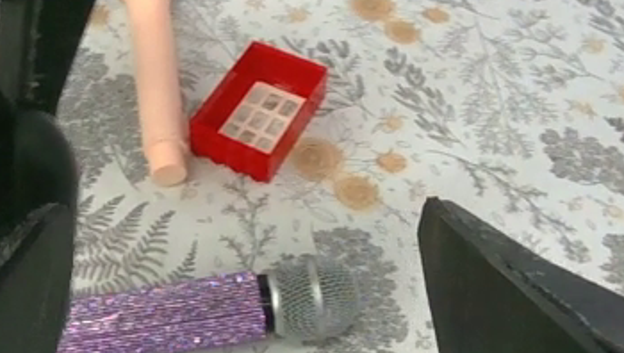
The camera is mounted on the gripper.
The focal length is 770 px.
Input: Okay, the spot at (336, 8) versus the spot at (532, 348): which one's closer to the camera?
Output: The spot at (532, 348).
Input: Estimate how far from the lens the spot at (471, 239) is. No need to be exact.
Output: 122 millimeters.
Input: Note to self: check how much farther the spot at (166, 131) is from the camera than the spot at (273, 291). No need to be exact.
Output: 86 millimeters.
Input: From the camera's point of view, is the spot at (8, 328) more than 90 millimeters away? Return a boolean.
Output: True
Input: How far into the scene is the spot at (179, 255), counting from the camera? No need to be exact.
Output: 502 millimeters.
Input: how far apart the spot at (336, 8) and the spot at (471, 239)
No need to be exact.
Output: 567 millimeters.
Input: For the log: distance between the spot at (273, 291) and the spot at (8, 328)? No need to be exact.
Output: 337 millimeters.
